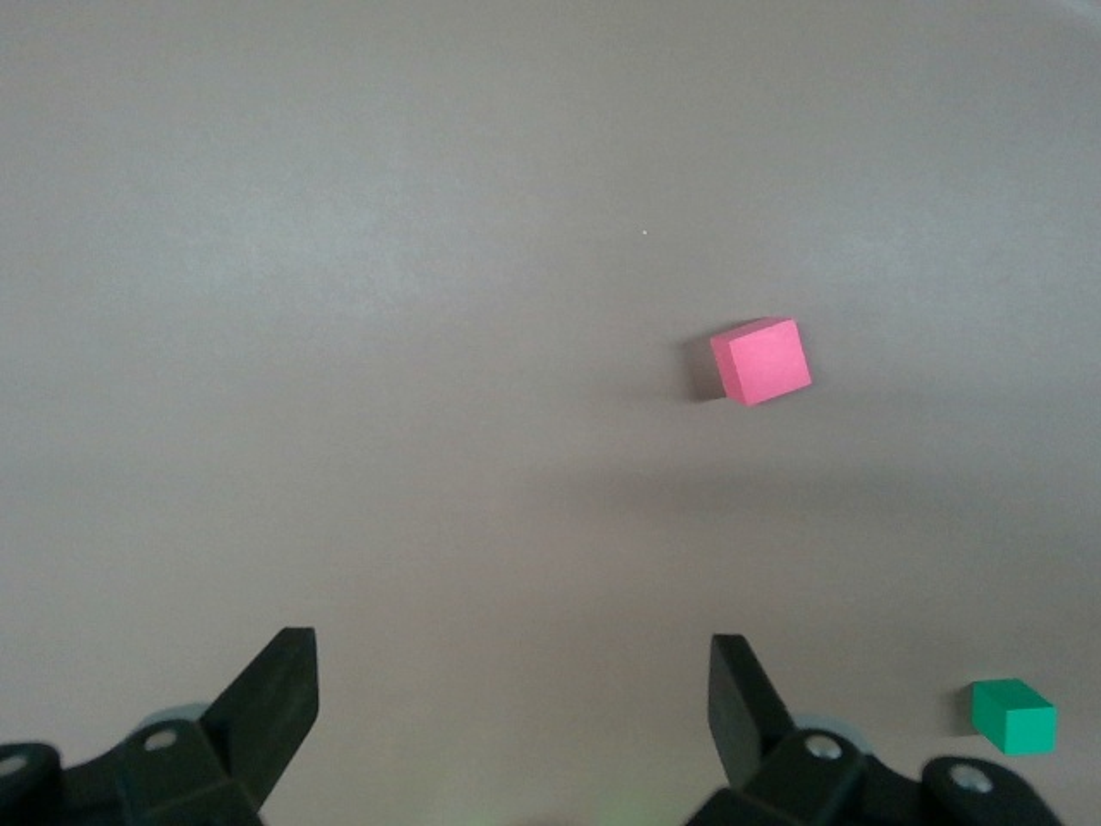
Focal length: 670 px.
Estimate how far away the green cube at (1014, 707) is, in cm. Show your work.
Physical span ≈ 7.2 cm
Edge pixels: (1014, 680), (1014, 754)
Span in pixels = 754 − 680 = 74 px
Depth = focal length × physical span / span in pixels = 670 × 7.2 / 74 = 65.2 cm
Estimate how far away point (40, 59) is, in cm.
56.4
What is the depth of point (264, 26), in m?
0.566
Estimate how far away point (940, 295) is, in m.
0.622
